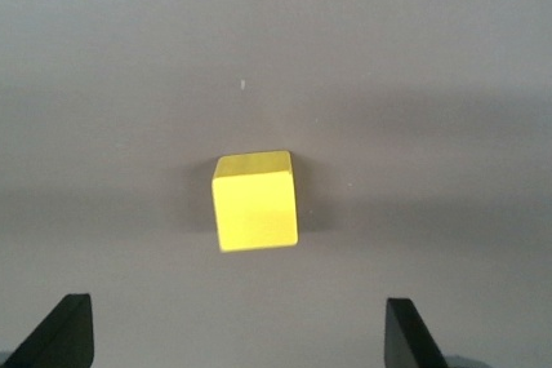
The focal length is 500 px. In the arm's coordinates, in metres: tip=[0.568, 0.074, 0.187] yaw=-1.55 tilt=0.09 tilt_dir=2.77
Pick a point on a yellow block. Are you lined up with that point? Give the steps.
Yellow block: pixel (257, 199)
Where the gripper would land: (265, 177)
Gap right in the image ≈ -0.005 m
Gap up in the image ≈ -0.014 m
Image right, in the arm's axes = (cos(yaw), sin(yaw)) = (cos(-1.55), sin(-1.55)) = (0.021, -1.000)
Image up, in the arm's axes = (-sin(yaw), cos(yaw)) = (1.000, 0.021)
Move = gap right × image right + gap up × image up = -0.005 × (0.021, -1.000) + (-0.014) × (1.000, 0.021) = (-0.014, 0.005) m
New position = tip + move = (0.568, 0.074) + (-0.014, 0.005) = (0.554, 0.079) m
Distance to move = √((-0.014)² + 0.005²) = 0.015 m
Lined up (within 0.02 m)? 0.015 < 0.02, so yes
